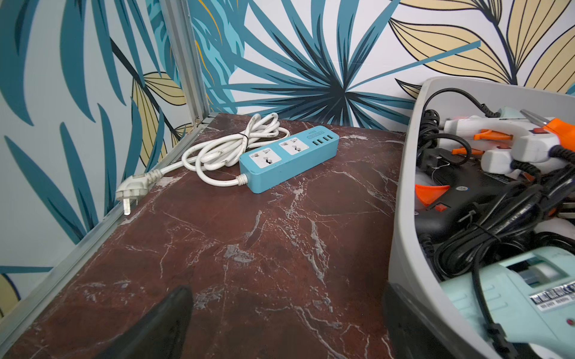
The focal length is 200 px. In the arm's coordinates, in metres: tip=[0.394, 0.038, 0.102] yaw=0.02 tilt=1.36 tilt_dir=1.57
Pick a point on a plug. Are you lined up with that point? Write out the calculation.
Plug: pixel (134, 187)
Spot straight below the gripper: (279, 348)
Error right in the picture ~ -0.186 m
Error up in the picture ~ 0.149 m
Picture right, in the arm's axes = (cos(yaw), sin(yaw)) = (cos(0.02), sin(0.02)) = (1.000, 0.020)
Picture up, in the arm's axes = (-sin(yaw), cos(yaw)) = (-0.020, 1.000)
Move = error right * picture right + error up * picture up = -0.186 * (1.000, 0.020) + 0.149 * (-0.020, 1.000) = (-0.189, 0.145) m
New position = tip + move = (0.394, 0.038) + (-0.189, 0.145) = (0.205, 0.183) m
Distance to move = sqrt((-0.189)**2 + 0.145**2) = 0.238 m
Lined up (within 0.02 m)? 0.238 >= 0.02, so no
